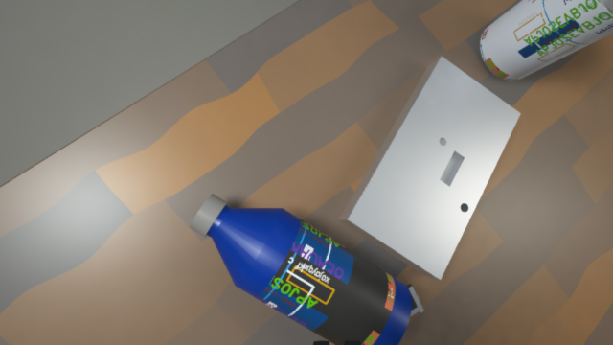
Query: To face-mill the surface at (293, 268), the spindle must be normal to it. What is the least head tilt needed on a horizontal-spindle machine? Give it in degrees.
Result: 89
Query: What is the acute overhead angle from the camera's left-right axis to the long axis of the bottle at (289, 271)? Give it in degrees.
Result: 31
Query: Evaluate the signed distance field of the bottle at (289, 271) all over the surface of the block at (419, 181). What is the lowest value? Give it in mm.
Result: 21
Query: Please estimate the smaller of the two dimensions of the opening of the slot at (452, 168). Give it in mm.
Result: 12
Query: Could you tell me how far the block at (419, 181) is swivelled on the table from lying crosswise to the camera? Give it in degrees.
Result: 58
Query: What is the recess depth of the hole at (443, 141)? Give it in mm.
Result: 3
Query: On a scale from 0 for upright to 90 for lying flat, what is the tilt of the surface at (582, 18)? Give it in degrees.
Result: 0
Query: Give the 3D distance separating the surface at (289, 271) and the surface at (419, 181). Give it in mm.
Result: 145
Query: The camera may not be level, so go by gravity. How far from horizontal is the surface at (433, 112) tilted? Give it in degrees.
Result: 0
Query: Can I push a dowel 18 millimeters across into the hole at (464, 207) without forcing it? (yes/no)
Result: no
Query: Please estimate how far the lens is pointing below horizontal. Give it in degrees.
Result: 76
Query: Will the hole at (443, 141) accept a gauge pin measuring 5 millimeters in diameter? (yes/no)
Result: yes
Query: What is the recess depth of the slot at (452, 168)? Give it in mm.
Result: 7
